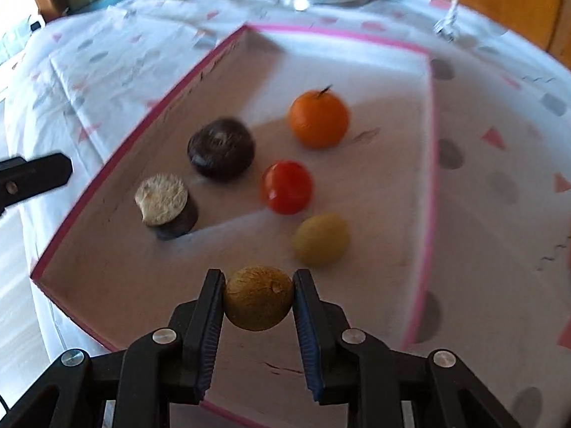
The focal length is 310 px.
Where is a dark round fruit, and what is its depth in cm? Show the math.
Pixel: (221, 151)
Opposite edges: (196, 169), (248, 130)
Apparent size = sqrt((248 - 196)^2 + (169 - 130)^2) = 65 px
Real size: about 4.0 cm
Distance from the camera = focal length * real size / apparent size = 310 * 4.0 / 65 = 19.1 cm
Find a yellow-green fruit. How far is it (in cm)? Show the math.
Pixel: (320, 240)
Opposite edges: (292, 247), (349, 233)
Apparent size = sqrt((349 - 292)^2 + (247 - 233)^2) = 59 px
Real size: about 2.8 cm
Distance from the camera = focal length * real size / apparent size = 310 * 2.8 / 59 = 14.7 cm
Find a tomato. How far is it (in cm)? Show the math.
Pixel: (287, 184)
Opposite edges: (287, 160), (287, 214)
Apparent size = 214 - 160 = 54 px
Real size: about 2.9 cm
Distance from the camera = focal length * real size / apparent size = 310 * 2.9 / 54 = 16.6 cm
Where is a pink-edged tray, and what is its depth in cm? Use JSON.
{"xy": [107, 272], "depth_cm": 16.6}
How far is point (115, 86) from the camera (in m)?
0.30
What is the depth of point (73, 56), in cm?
40.6
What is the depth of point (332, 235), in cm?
14.0
